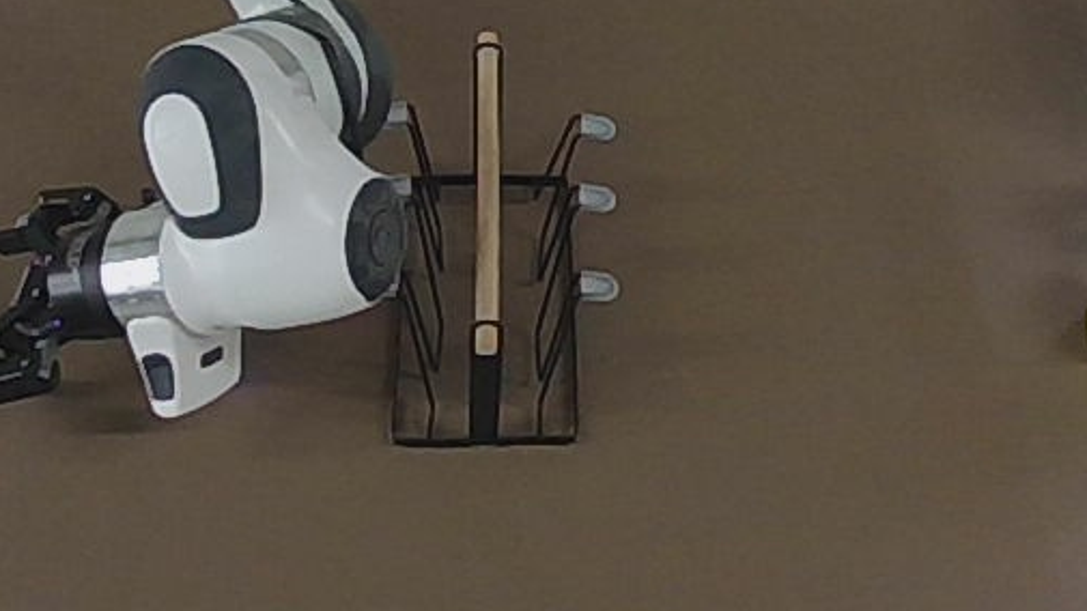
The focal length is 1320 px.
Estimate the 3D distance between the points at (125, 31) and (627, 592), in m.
0.643
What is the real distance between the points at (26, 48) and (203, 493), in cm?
45.1
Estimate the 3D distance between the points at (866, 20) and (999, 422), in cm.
39.2
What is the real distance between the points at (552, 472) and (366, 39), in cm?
33.6
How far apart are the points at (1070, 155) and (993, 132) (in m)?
0.064
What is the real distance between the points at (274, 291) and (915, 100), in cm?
64.1
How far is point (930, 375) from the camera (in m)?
0.979
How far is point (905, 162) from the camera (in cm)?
109.3
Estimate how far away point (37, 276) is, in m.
0.868
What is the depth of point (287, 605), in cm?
87.6
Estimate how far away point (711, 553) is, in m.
0.899
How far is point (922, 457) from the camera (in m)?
0.943
